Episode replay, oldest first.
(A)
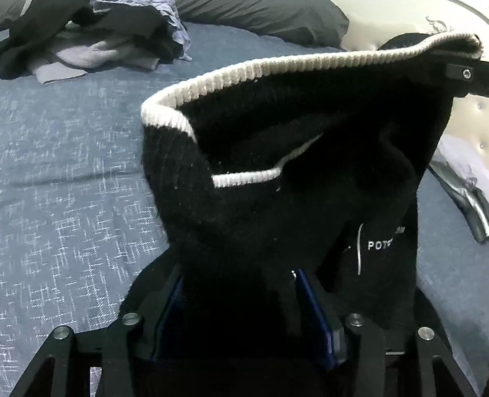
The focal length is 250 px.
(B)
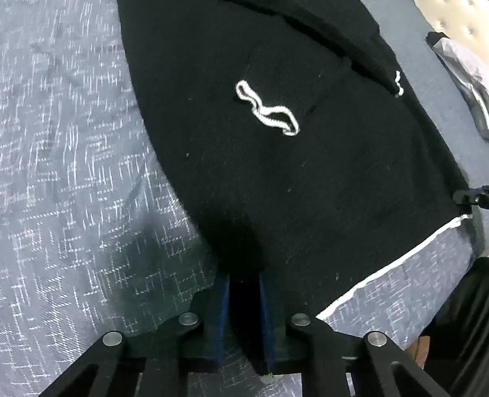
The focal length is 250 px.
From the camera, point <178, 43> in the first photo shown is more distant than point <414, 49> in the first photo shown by 318 millimeters.
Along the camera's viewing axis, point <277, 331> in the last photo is 74 millimeters out.
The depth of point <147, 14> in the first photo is 298 millimeters.
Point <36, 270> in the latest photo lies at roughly 104 millimeters from the camera.
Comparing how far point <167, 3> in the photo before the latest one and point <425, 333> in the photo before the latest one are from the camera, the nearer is point <425, 333> in the photo before the latest one.
